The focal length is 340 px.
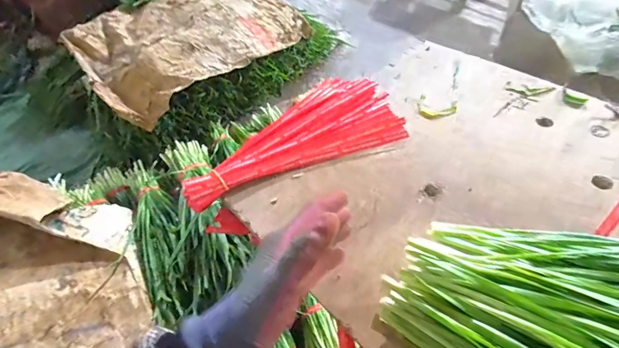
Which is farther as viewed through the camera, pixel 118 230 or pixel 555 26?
pixel 555 26

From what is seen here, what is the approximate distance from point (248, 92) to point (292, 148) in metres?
0.651

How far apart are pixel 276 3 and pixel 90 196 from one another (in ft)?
2.824

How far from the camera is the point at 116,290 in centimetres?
61.2

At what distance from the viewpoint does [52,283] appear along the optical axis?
59.6 cm

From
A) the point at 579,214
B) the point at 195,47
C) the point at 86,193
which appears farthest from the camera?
the point at 195,47

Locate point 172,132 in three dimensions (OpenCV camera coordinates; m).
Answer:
(-0.398, -0.120, 1.000)

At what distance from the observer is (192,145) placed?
3.108ft

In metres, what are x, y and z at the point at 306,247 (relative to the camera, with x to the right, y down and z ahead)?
(-0.002, 0.052, 0.246)

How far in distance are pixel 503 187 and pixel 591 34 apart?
3.500ft

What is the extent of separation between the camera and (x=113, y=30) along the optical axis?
1.087 meters

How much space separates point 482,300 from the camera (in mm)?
295

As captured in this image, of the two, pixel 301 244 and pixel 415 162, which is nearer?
pixel 301 244

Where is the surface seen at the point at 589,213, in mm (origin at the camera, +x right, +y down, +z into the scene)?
(332, 46, 407)

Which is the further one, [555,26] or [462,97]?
[555,26]

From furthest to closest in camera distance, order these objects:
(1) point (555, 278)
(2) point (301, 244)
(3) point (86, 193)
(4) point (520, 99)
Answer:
(3) point (86, 193) → (4) point (520, 99) → (1) point (555, 278) → (2) point (301, 244)

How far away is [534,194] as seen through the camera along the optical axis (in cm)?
43.2

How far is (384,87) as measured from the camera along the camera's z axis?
0.587 metres

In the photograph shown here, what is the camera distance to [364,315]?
1.190ft

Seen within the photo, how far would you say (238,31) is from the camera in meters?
1.099

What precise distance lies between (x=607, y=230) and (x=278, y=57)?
38.05 inches

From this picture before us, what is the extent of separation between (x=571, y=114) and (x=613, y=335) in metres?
0.348

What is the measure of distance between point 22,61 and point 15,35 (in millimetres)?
134
